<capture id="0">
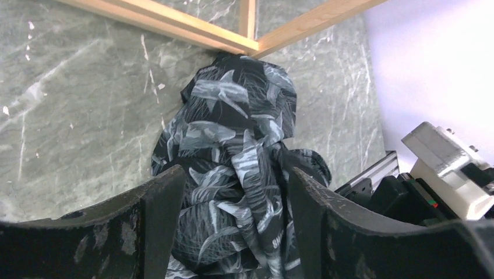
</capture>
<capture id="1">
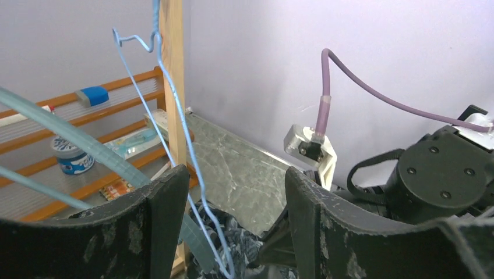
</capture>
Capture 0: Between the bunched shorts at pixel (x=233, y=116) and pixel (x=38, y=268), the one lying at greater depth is the bunched shorts at pixel (x=233, y=116).
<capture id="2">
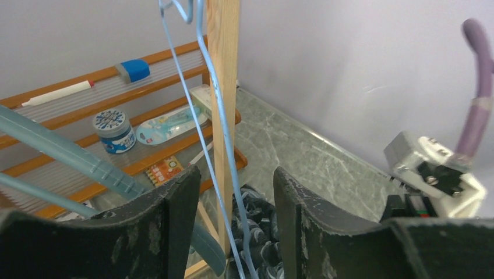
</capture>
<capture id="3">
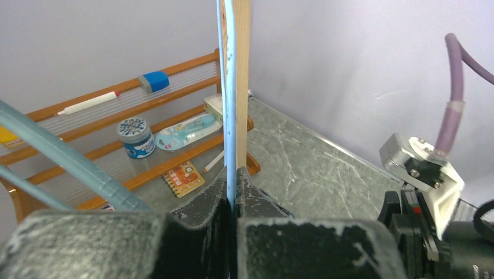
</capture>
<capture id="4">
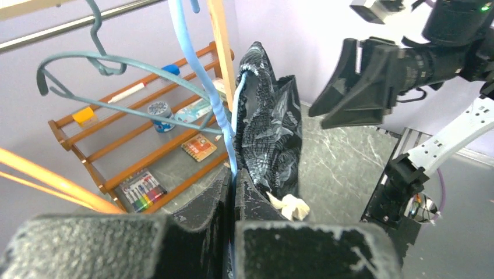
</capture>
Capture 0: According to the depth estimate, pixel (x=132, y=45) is 28.8 centimetres from the camera.
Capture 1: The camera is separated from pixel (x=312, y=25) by 65.6 centimetres.
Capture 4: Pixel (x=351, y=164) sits 78.4 centimetres from the camera.
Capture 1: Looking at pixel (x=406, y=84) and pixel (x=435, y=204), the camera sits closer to pixel (x=435, y=204).
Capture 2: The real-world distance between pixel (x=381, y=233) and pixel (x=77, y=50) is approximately 62.9 centimetres.
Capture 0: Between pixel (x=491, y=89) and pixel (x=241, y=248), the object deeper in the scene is pixel (x=491, y=89).
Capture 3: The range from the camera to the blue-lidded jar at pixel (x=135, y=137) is 51.3 centimetres.
